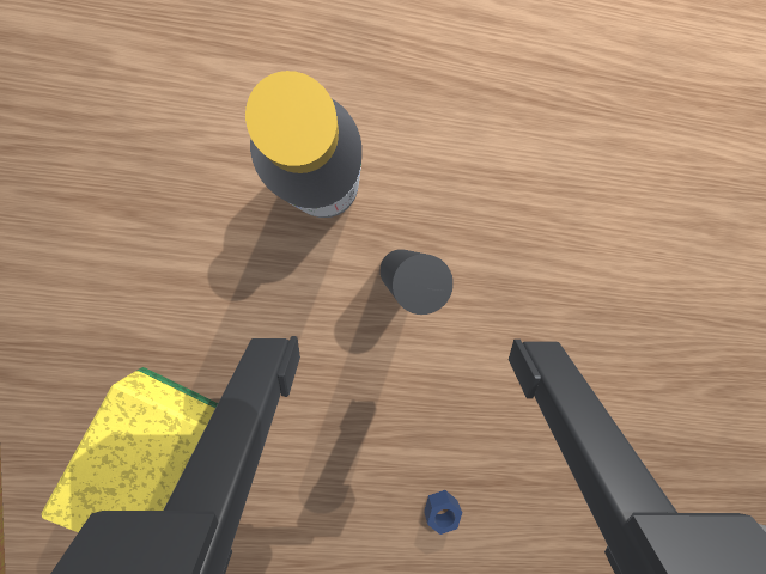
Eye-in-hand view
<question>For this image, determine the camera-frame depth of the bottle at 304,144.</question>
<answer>11.4 cm</answer>
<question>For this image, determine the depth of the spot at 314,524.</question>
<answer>27.4 cm</answer>
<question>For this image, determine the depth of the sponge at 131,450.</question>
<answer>22.0 cm</answer>
